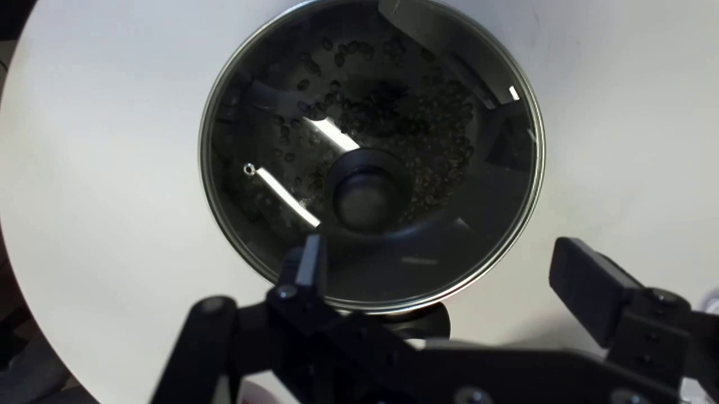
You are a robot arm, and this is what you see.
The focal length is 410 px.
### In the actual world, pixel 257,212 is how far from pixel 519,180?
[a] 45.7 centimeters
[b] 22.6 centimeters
[b] 22.6 centimeters

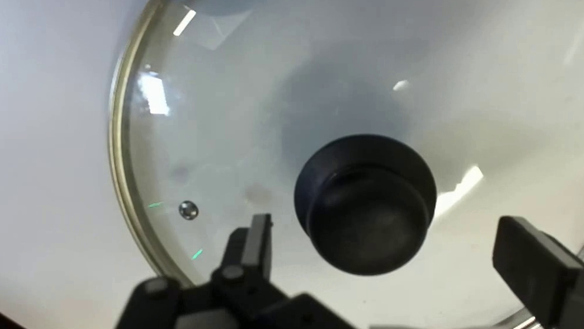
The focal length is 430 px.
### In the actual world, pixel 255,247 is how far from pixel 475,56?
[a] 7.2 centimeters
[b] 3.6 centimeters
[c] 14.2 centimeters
[c] 14.2 centimeters

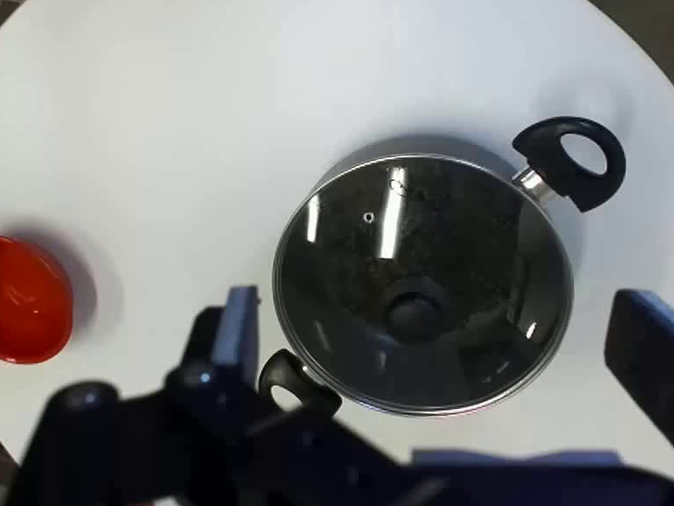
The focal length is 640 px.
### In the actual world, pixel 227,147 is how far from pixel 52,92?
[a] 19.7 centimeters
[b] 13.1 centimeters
[a] 19.7 centimeters

